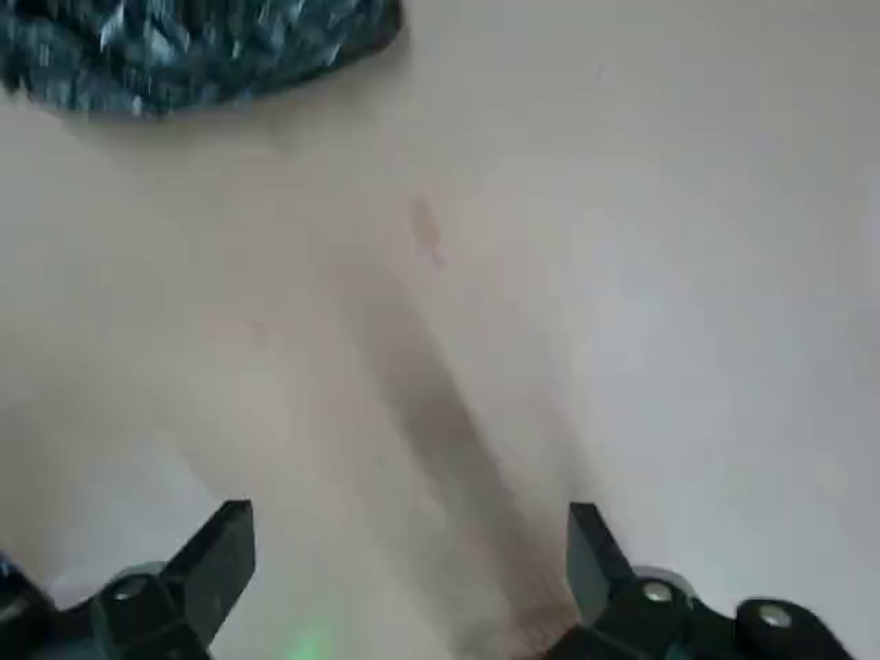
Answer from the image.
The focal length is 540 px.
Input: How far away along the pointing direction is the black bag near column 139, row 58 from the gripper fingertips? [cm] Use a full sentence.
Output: Along the gripper's pointing direction, the black bag near column 139, row 58 lies ahead of the fingertips by 28.9 cm.
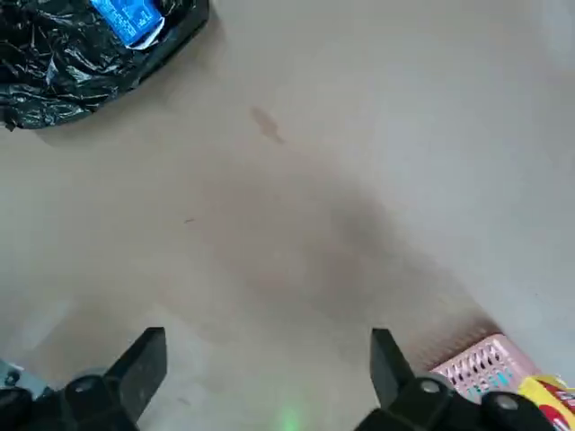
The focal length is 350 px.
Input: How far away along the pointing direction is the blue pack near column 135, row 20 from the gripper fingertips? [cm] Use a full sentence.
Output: Along the gripper's pointing direction, the blue pack near column 135, row 20 lies ahead of the fingertips by 28.1 cm.
